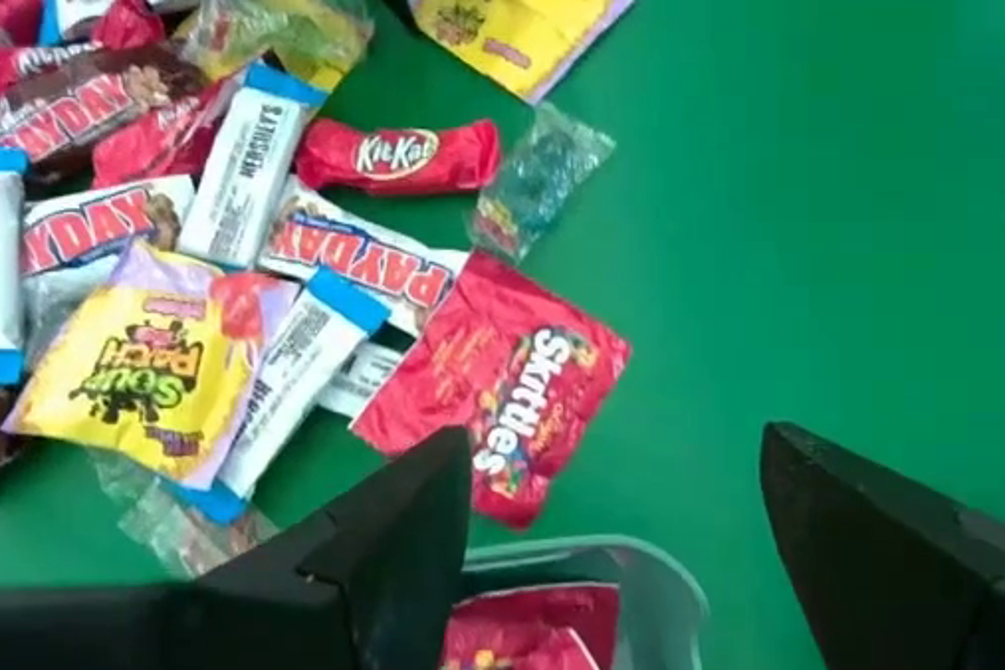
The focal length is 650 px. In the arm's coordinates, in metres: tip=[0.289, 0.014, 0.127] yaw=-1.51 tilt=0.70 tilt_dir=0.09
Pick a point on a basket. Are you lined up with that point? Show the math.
Basket: at (575, 575)
Spot straight below the gripper: (592, 529)
Error right in the image ≈ -0.006 m
Error up in the image ≈ -0.016 m
Image right, in the arm's axes = (cos(yaw), sin(yaw)) = (cos(-1.51), sin(-1.51)) = (0.061, -0.998)
Image up, in the arm's axes = (-sin(yaw), cos(yaw)) = (0.998, 0.061)
Move = error right × image right + error up × image up = -0.006 × (0.061, -0.998) + (-0.016) × (0.998, 0.061) = (-0.016, 0.005) m
New position = tip + move = (0.289, 0.014) + (-0.016, 0.005) = (0.273, 0.019) m
Distance to move = √((-0.016)² + 0.005²) = 0.017 m
Lined up (within 0.02 m)? 0.017 < 0.02, so yes
